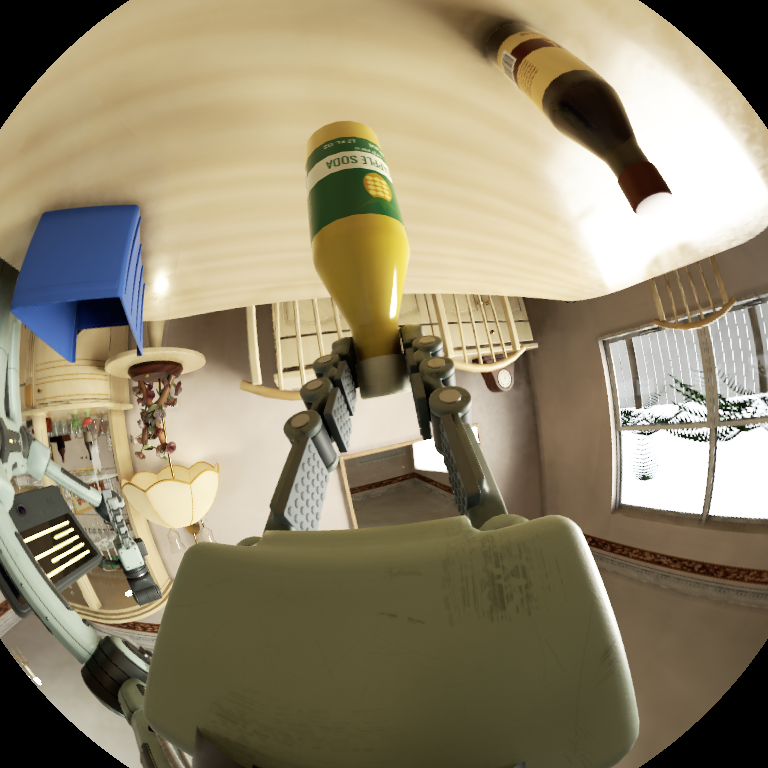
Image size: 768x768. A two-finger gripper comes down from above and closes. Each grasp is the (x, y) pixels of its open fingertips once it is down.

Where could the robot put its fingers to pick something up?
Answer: [[592, 174], [656, 137]]

